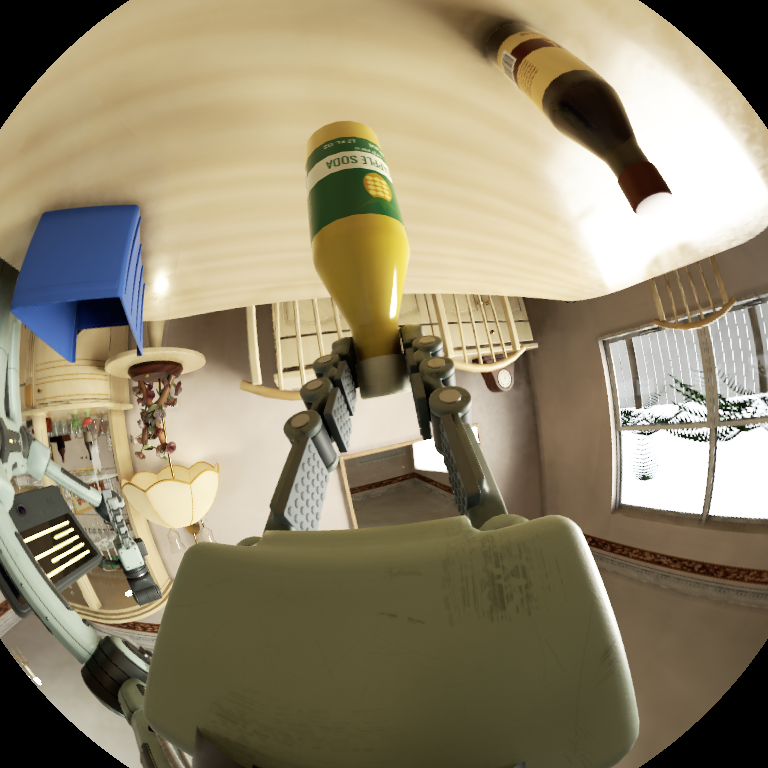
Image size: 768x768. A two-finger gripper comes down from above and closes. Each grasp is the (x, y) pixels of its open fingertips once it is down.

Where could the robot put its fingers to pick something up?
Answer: [[592, 174], [656, 137]]

